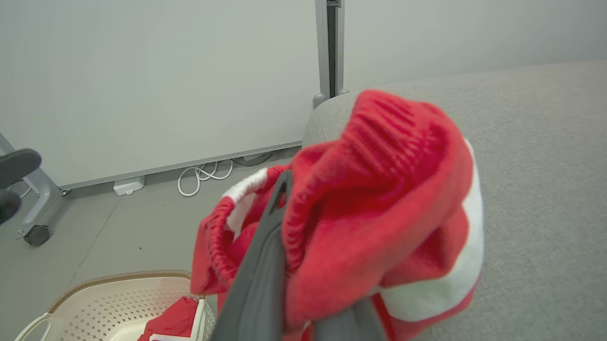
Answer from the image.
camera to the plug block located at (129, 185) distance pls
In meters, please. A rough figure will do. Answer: That's 0.84 meters.
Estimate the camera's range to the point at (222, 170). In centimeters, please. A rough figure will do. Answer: 89 centimeters.
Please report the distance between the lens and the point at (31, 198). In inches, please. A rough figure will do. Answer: The point at (31, 198) sits about 35 inches away.
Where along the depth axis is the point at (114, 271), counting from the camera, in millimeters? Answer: I'd estimate 613 millimeters.
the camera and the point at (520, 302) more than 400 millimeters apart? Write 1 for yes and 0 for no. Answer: 0
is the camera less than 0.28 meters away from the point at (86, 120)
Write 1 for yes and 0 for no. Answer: 0
